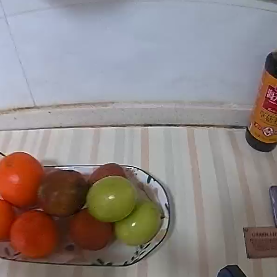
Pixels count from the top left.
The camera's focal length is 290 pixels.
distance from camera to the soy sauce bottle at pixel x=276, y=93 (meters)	0.407
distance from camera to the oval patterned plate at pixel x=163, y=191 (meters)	0.404
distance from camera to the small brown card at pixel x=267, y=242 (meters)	0.376
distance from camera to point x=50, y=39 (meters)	0.419
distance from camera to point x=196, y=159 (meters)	0.483
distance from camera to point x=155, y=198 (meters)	0.407
